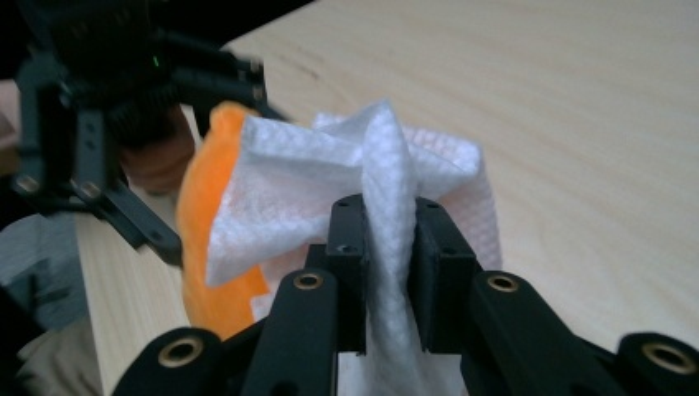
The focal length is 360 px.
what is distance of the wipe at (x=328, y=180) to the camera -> 10.1 centimeters
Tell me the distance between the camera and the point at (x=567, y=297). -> 18.1 centimeters
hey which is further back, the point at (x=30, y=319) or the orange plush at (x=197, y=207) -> the point at (x=30, y=319)
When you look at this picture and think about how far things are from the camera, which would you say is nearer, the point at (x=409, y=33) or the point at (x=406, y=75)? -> the point at (x=406, y=75)
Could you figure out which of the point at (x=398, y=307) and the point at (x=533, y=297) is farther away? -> the point at (x=398, y=307)
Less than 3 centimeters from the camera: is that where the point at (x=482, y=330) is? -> no
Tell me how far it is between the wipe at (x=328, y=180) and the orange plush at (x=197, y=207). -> 4.3 centimeters
